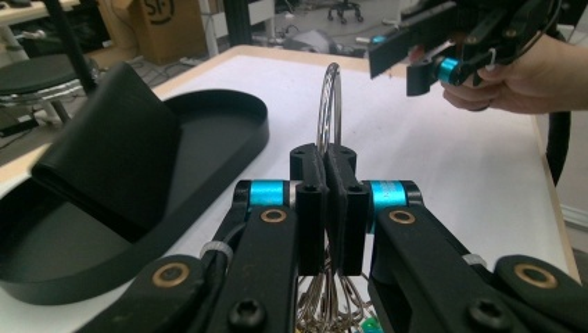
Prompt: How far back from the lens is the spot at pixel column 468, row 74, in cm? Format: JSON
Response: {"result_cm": 20.0}

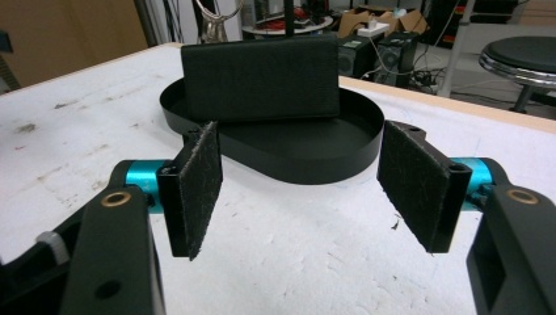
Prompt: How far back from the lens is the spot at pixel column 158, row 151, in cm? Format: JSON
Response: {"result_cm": 32.4}

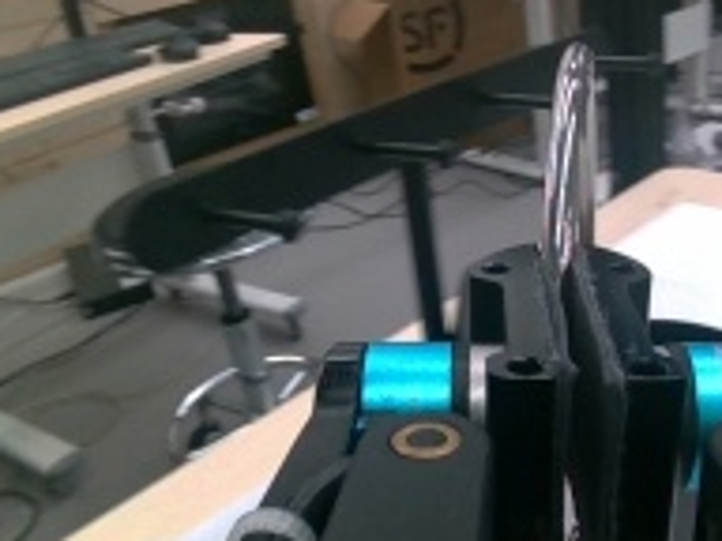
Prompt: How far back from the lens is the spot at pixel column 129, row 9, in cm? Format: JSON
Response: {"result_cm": 232.6}

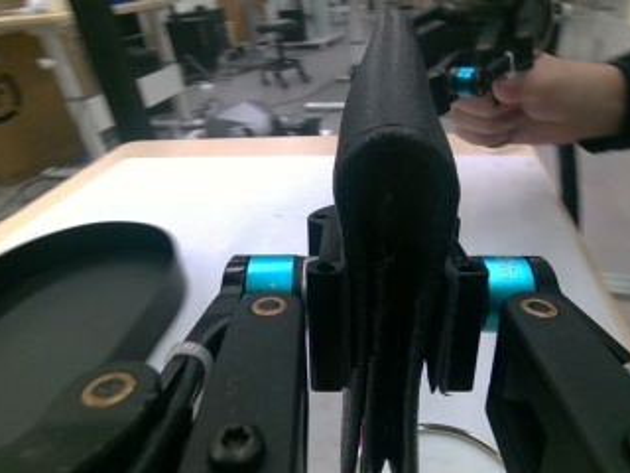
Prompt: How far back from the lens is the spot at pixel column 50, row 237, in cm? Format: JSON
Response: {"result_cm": 35.0}

